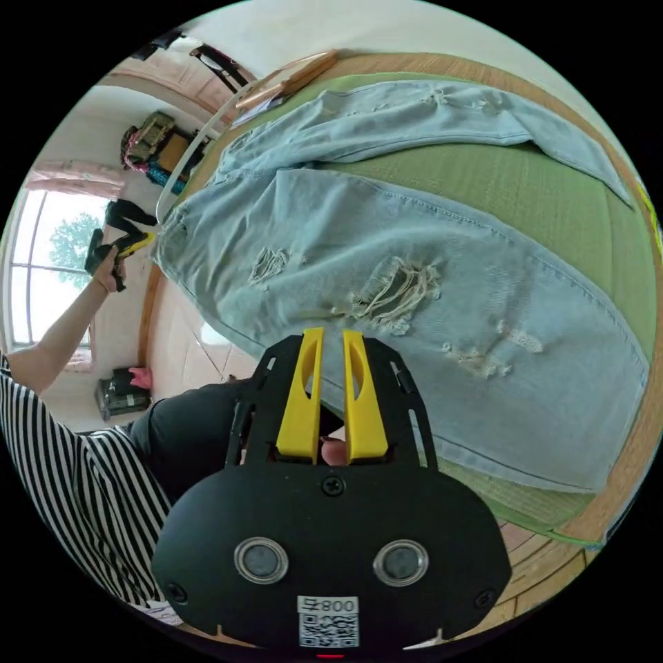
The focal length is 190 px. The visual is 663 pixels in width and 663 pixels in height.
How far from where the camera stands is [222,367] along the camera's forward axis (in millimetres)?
1337
